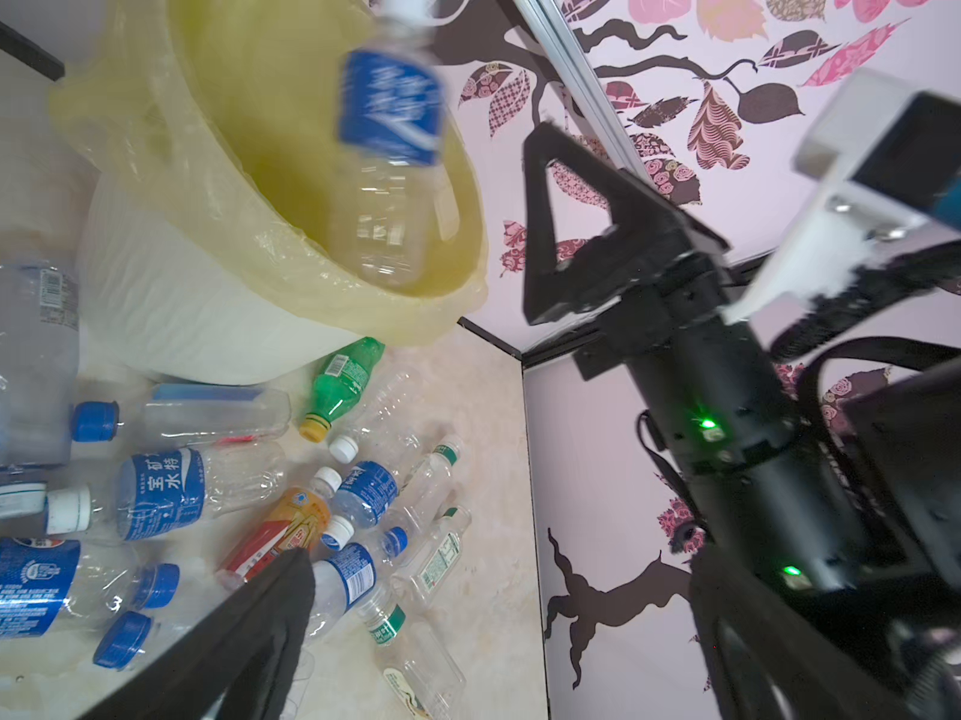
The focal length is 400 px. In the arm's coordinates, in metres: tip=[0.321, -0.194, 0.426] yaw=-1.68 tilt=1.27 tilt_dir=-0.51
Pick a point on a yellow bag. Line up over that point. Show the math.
Yellow bag: at (200, 111)
Where the gripper would land: (78, 626)
Error right in the image ~ -0.092 m (measured in the arm's xy plane; from this camera angle, the point appears right of the landing spot)
Error up in the image ~ 0.188 m
Image right, in the arm's axes = (cos(yaw), sin(yaw)) = (cos(-1.68), sin(-1.68)) = (-0.109, -0.994)
Image up, in the arm's axes = (-sin(yaw), cos(yaw)) = (0.994, -0.109)
Move = error right * image right + error up * image up = -0.092 * (-0.109, -0.994) + 0.188 * (0.994, -0.109) = (0.197, 0.071) m
Goal = tip + move = (0.321, -0.194) + (0.197, 0.071) = (0.518, -0.123) m
Length of the move = sqrt(0.197**2 + 0.071**2) = 0.209 m
Already lined up (within 0.02 m)? 0.209 >= 0.02, so no
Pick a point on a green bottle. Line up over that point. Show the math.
Green bottle: at (341, 381)
Where the gripper would land: (78, 626)
Error right in the image ~ 0.139 m
Error up in the image ~ 0.238 m
Image right, in the arm's axes = (cos(yaw), sin(yaw)) = (cos(-1.68), sin(-1.68)) = (-0.109, -0.994)
Image up, in the arm's axes = (-sin(yaw), cos(yaw)) = (0.994, -0.109)
Move = error right * image right + error up * image up = 0.139 * (-0.109, -0.994) + 0.238 * (0.994, -0.109) = (0.221, -0.164) m
Goal = tip + move = (0.321, -0.194) + (0.221, -0.164) = (0.542, -0.358) m
Length of the move = sqrt(0.221**2 + (-0.164)**2) = 0.275 m
Already lined up (within 0.02 m)? 0.275 >= 0.02, so no
